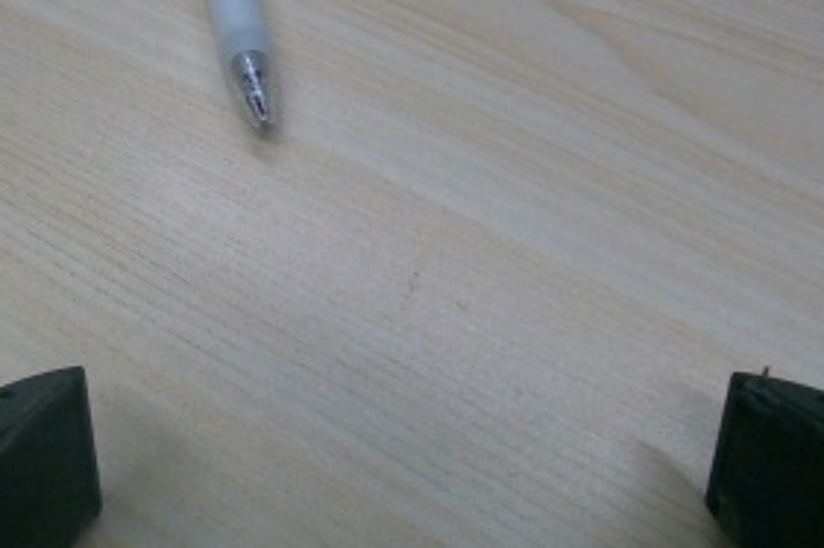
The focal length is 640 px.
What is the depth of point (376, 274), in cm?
11.8
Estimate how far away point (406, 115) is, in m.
0.14
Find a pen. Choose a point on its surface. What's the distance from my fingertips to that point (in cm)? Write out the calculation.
Where the fingertips would meet: pixel (395, 385), depth: about 11.2 cm
Pen: pixel (247, 33), depth: about 13.1 cm
Forward = object depth - fingertip depth = 13.1 - 11.2 = 1.9 cm
Right of the fingertips: about -2.9 cm
Down from the fingertips: about -7.1 cm
Total distance = sqrt(forward^2 + right^2 + down^2) = sqrt(1.9^2 + (-2.9)^2 + (-7.1)^2) = 7.9 cm
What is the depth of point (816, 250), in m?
0.12
